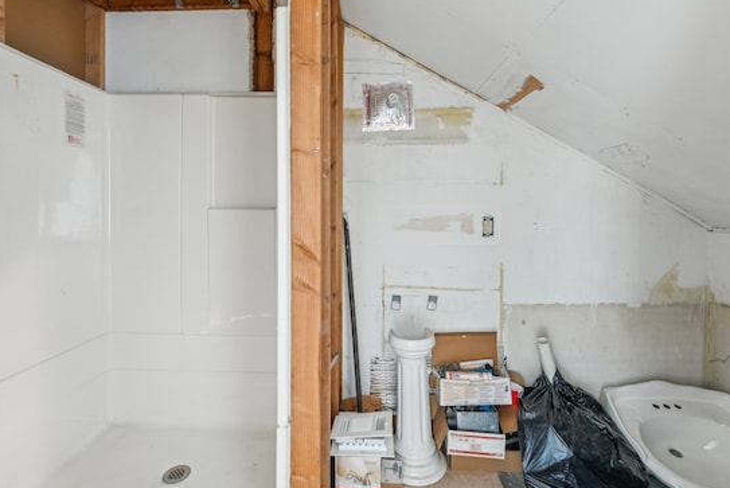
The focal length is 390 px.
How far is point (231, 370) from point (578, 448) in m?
1.66

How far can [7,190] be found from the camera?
4.89ft

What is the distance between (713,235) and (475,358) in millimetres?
1423

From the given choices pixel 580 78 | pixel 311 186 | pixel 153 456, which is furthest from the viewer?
pixel 153 456

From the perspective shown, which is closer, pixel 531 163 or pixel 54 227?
pixel 54 227

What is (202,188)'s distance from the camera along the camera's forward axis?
2041 millimetres

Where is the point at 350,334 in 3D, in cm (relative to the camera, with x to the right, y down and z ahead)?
(-8, 49, 216)

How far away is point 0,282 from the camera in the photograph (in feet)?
4.86

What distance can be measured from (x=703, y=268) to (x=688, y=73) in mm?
1470

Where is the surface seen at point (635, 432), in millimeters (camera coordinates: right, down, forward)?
(1262, 877, 1887)

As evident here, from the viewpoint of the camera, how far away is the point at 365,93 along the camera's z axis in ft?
6.87

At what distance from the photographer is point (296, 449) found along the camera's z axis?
3.95ft

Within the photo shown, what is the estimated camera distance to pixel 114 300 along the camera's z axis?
2.07 meters

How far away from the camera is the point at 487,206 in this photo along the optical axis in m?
2.13

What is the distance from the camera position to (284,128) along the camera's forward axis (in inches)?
45.7

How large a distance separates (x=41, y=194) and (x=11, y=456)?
3.39 feet

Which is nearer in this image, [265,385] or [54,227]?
[54,227]

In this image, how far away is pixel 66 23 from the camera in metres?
1.93

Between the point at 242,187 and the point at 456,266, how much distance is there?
4.00ft

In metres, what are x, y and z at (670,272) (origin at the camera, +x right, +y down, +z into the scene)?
(1.65, 0.15, 2.16)

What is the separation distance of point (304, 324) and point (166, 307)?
1246 millimetres

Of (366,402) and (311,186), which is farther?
(366,402)

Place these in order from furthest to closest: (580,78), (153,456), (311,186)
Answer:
(153,456) > (580,78) > (311,186)
